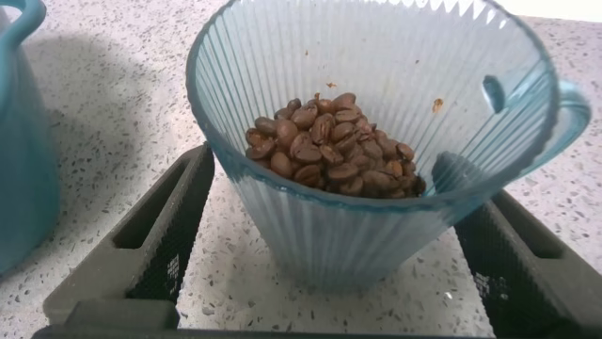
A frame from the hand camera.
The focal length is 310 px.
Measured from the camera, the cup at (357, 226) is 67 mm away.
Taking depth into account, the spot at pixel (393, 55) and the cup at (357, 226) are 82 mm apart.
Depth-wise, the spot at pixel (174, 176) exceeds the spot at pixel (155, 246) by 24 mm.
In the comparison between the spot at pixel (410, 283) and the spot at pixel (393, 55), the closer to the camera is the spot at pixel (393, 55).
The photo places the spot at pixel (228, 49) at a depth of 99 mm.
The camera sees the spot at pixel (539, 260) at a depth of 74 mm.
